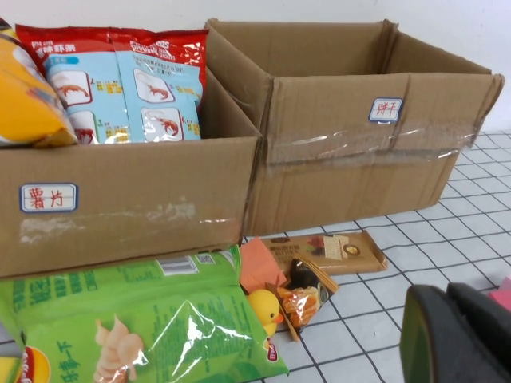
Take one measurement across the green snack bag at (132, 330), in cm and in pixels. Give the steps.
Physical size ≈ 15.7 cm
Edges: (22, 347), (252, 312)
Size in the image = √((252 - 22)² + (347 - 312)²) = 233 px
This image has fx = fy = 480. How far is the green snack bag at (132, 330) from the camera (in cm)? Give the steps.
Distance from the camera = focal length · physical size / size in the image = 480 · 15.7 / 233 = 32.3 cm
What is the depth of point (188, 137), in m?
0.420
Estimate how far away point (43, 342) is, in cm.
30.9
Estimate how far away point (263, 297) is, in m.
0.397
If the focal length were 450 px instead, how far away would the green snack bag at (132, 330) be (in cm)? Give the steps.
Distance from the camera = focal length · physical size / size in the image = 450 · 15.7 / 233 = 30.3 cm
